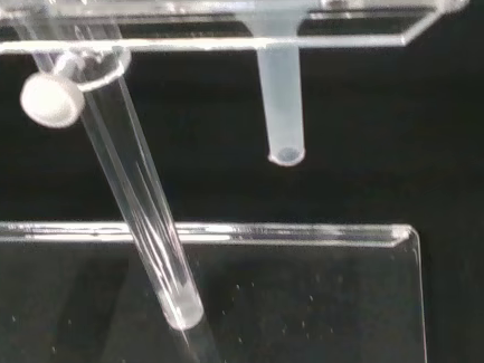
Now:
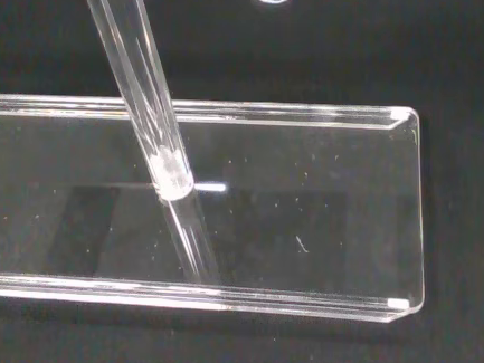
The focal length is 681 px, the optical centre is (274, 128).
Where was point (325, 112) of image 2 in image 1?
[329, 231]
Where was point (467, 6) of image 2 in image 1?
[460, 117]
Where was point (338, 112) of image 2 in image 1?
[340, 231]
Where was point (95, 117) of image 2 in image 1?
[102, 241]
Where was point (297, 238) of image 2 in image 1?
out of view
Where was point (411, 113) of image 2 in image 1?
[411, 231]
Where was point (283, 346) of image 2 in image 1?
out of view
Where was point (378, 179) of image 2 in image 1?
[382, 301]
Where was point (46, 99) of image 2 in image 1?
[59, 224]
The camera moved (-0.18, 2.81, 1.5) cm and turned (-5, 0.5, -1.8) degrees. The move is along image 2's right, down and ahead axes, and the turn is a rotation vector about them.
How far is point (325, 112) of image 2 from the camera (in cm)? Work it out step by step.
Match in image 1: (329, 231)
Lens distortion: small
Corrected for the turn = (329, 231) rotated by (5, -0.5, 1.8) degrees = (320, 172)
Parallax in y = 172 - 112 = 60 px
Pixels from centre = 172 - 128 = 44 px
Depth = (focal length * move down - pixels from centre * move ahead) / parallax = (681 * 2.81 - 44 * 1.5) / 60 = (1913.61 - 66) / 60 = 1847.61 / 60 = 30.8 cm
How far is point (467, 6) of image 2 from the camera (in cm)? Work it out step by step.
Match in image 1: (460, 117)
Lens distortion: small
Corrected for the turn = (460, 117) rotated by (5, -0.5, 1.8) degrees = (456, 63)
Parallax in y = 63 - 6 = 57 px
Pixels from centre = 63 - 128 = -65 px
Depth = (focal length * move down - pixels from centre * move ahead) / parallax = (681 * 2.81 - (-65) * 1.5) / 57 = (1913.61 - (-97.5)) / 57 = 2011.11 / 57 = 35.3 cm
